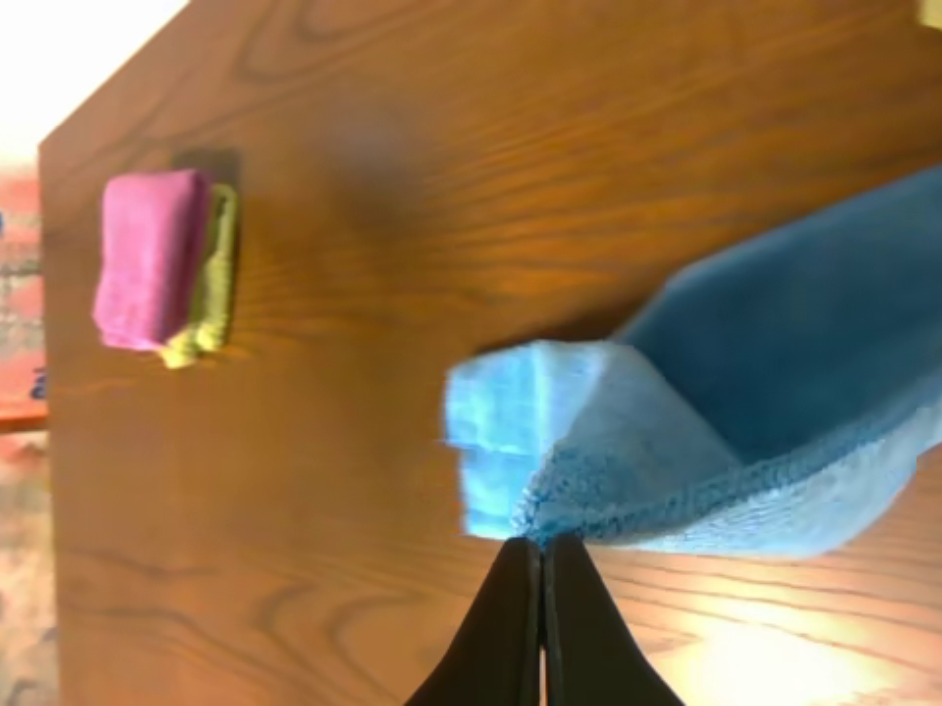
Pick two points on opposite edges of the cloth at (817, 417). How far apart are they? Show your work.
Real span ≈ 12.8 cm
Opposite edges: (746, 242), (863, 530)
Span in the image = √((863 - 746)² + (530 - 242)²) = 311 px
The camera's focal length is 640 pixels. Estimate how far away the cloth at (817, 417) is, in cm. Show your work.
Distance = focal length · real span / span in the image = 640 · 12.8 / 311 = 26.3 cm
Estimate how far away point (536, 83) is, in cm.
35.5
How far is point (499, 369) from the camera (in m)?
0.349
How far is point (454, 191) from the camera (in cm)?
39.2
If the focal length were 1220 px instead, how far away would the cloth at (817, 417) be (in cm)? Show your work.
Distance = focal length · real span / span in the image = 1220 · 12.8 / 311 = 50.2 cm
